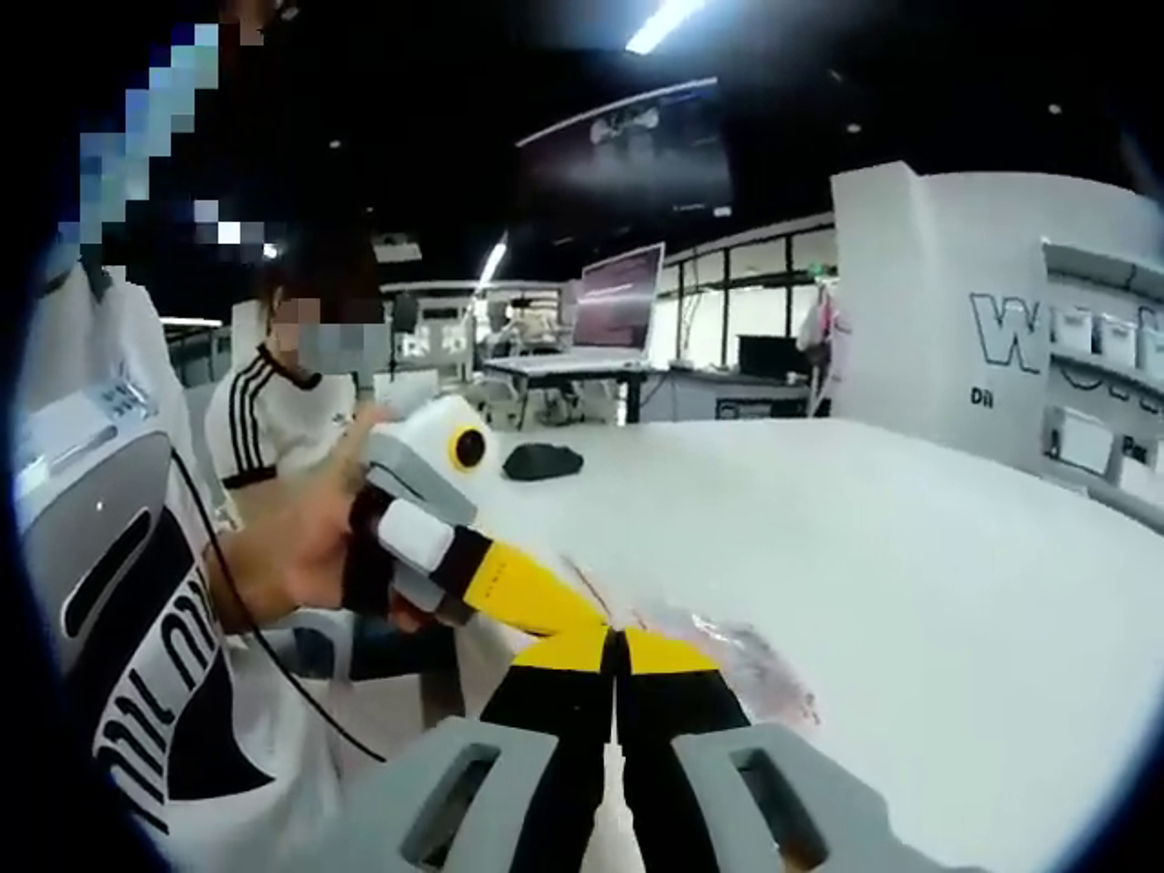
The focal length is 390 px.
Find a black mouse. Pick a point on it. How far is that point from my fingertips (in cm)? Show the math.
Where the fingertips would meet: pixel (637, 611), depth: about 12.8 cm
Black mouse: pixel (535, 462), depth: about 44.7 cm
Ahead = object depth - fingertip depth = 44.7 - 12.8 = 31.9 cm
Right of the fingertips: about -9.3 cm
Down from the fingertips: about -4.6 cm
Distance = sqrt(ahead^2 + right^2 + down^2) = sqrt(31.9^2 + (-9.3)^2 + (-4.6)^2) = 33.5 cm
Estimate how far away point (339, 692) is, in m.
0.259
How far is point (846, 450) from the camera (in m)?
0.651
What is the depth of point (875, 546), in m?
0.288
